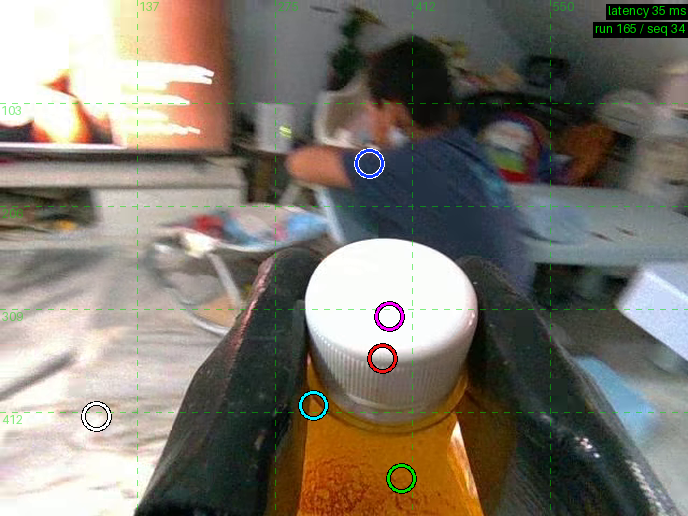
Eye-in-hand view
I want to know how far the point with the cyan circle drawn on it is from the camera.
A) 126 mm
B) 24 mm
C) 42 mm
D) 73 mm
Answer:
D)
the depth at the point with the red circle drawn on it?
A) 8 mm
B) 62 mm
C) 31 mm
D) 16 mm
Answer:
B)
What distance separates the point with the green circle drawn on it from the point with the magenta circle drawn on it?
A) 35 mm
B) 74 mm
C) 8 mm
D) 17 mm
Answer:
A)
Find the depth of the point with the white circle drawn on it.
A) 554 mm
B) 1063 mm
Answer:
B)
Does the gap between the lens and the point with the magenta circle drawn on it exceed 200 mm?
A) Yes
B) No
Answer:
B)
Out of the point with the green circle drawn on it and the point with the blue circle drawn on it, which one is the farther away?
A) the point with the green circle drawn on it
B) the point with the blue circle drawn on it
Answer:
B)
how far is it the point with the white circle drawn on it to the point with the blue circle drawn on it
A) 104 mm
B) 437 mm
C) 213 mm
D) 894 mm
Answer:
D)
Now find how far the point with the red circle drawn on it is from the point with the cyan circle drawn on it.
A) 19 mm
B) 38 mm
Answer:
A)
